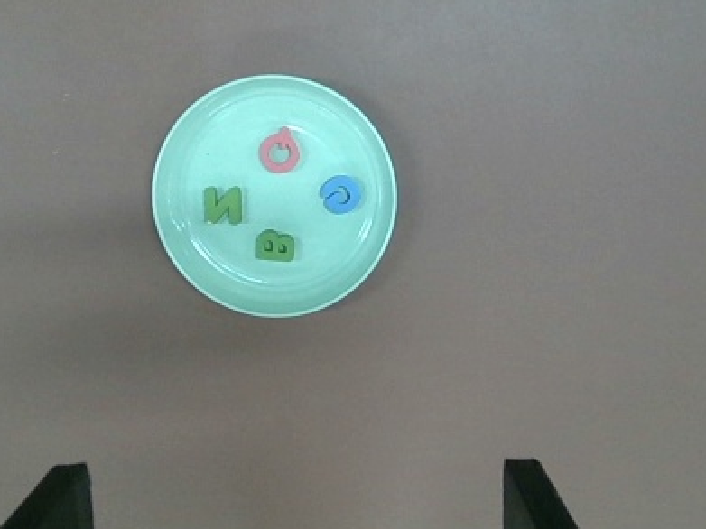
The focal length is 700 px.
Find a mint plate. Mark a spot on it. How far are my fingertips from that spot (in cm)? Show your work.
Where the fingertips would meet: at (297, 474), depth ≈ 16.4 cm
Mint plate: at (188, 257), depth ≈ 58.2 cm
Ahead = object depth - fingertip depth = 58.2 - 16.4 = 41.8 cm
Right of the fingertips ≈ -11.8 cm
Down from the fingertips ≈ -2.8 cm
Distance = √(ahead² + right² + down²) = √(41.8² + (-11.8)² + (-2.8)²) = 43.5 cm
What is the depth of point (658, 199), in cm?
58.7
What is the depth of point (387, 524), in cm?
63.8
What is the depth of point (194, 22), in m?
0.569
